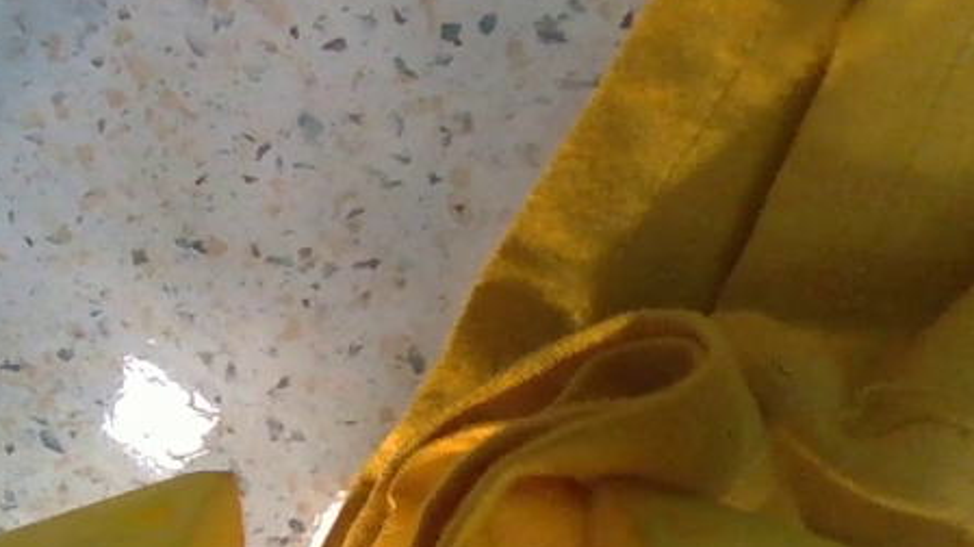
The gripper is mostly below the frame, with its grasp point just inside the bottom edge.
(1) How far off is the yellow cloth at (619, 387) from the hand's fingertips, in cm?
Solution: 2.7
